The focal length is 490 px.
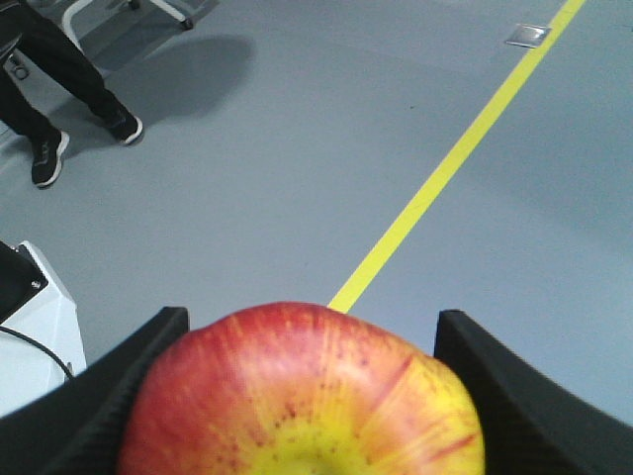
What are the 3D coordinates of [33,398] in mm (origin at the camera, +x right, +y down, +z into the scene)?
(-284, 181, 497)

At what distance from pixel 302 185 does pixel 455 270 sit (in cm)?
57.2

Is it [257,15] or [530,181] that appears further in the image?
[257,15]

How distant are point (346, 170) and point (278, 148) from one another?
11.59 inches

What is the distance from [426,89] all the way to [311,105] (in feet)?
1.375

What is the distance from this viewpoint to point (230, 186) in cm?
166.4

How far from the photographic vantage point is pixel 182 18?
7.765 ft

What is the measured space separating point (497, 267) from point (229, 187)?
89.9 centimetres

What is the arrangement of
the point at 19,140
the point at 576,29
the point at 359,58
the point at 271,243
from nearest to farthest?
the point at 271,243 → the point at 576,29 → the point at 359,58 → the point at 19,140

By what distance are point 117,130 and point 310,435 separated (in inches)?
82.78

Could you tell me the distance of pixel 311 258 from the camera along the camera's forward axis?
1378 millimetres

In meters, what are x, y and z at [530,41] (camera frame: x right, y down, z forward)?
(0.738, -0.609, 1.667)

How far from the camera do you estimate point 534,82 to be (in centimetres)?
154.8

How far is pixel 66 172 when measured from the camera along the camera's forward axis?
79.16 inches

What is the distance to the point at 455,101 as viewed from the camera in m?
1.594

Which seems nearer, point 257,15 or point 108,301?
point 108,301

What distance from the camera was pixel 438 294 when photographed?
1.201 meters

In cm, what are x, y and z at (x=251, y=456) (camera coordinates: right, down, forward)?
(-1.0, 3.9, 8.0)

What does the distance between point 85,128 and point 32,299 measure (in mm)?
1807

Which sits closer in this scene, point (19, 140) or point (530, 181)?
point (530, 181)

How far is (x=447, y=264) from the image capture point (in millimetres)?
1242

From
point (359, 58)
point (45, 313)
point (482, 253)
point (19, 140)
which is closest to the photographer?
point (45, 313)

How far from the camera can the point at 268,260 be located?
141.8cm
